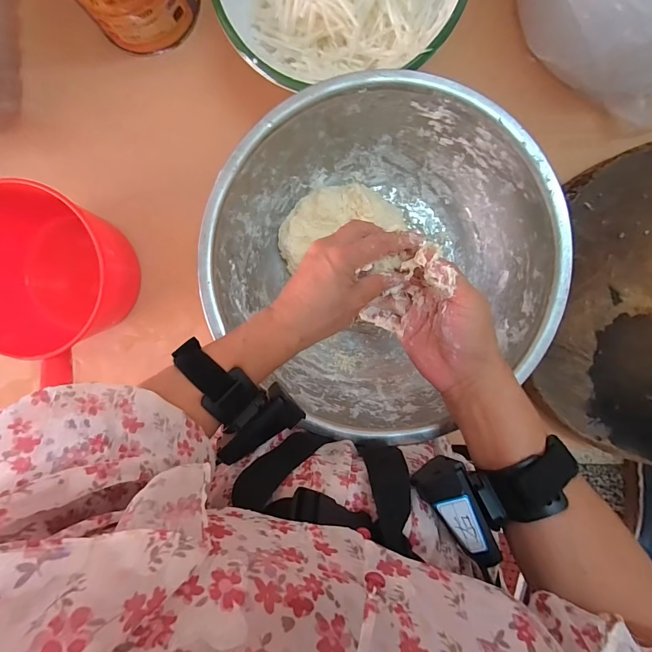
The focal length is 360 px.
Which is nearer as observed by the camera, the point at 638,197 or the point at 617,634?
the point at 617,634

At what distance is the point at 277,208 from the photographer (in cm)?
42.0

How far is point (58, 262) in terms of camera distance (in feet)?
1.60

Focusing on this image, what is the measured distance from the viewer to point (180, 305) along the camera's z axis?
0.47 m

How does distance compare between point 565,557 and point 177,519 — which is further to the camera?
point 565,557

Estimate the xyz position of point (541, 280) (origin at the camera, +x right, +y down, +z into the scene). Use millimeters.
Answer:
(211, -45, 351)

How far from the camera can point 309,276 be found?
0.28m

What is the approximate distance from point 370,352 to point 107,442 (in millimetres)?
303

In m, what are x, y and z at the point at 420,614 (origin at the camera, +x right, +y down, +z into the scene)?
(0.042, 0.128, 0.160)

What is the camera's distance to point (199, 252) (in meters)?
0.35

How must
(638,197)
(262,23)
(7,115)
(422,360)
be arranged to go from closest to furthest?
1. (422,360)
2. (262,23)
3. (638,197)
4. (7,115)

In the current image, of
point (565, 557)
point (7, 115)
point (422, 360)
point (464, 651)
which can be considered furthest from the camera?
point (7, 115)

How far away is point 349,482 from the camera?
26.6 cm

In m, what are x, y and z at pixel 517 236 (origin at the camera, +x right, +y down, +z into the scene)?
(0.201, -0.093, 0.375)

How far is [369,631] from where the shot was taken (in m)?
0.15

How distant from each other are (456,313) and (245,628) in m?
0.22

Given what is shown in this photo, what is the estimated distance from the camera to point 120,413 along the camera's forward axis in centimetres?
21.9

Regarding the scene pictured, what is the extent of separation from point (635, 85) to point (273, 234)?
414 millimetres

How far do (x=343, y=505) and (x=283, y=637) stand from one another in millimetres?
112

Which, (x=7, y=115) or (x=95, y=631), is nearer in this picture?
(x=95, y=631)

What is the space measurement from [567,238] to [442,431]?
0.701 ft

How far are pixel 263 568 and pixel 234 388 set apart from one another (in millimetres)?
124

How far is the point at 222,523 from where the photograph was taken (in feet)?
0.60
